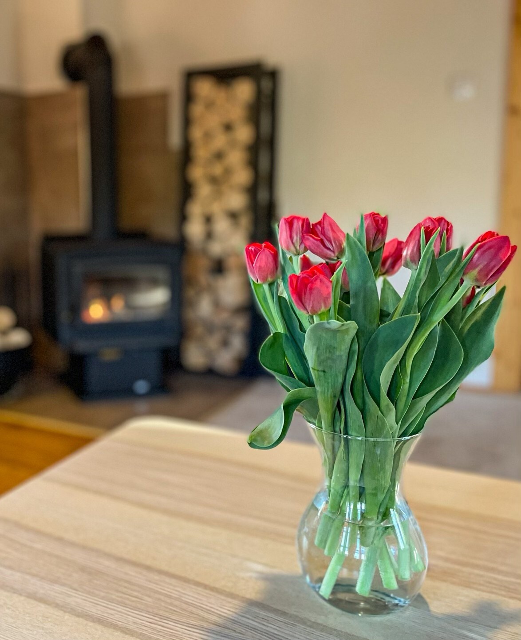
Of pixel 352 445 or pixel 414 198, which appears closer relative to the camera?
pixel 352 445

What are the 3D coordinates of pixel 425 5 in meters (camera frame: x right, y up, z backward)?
(0.79, 1.52, -2.98)

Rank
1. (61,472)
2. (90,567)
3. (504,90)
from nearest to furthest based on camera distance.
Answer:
(90,567) → (61,472) → (504,90)

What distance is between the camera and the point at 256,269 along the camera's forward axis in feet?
2.23

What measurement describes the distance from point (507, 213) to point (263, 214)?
4.05ft

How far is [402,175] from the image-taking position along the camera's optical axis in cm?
317

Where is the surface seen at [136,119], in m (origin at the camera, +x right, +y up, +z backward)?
(-0.71, 1.15, -3.55)

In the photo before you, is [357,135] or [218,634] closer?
[218,634]

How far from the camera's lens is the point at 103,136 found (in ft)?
10.3

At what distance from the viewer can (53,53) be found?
3441 millimetres

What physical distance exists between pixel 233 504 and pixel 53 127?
122 inches

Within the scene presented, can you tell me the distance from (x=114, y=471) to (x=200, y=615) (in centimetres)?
40

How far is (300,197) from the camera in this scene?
133 inches

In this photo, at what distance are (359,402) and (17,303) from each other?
10.9 ft

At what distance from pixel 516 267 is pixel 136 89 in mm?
2292

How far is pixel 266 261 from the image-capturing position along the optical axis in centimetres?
67

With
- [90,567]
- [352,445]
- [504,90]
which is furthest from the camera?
[504,90]

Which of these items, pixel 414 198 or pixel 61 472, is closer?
pixel 61 472

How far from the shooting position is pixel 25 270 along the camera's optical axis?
11.9 feet

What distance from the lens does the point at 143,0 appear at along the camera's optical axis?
346 cm

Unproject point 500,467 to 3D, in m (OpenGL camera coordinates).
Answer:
(0.91, -0.56, -2.34)

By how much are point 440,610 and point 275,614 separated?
0.62ft

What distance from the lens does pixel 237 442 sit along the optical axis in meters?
1.16
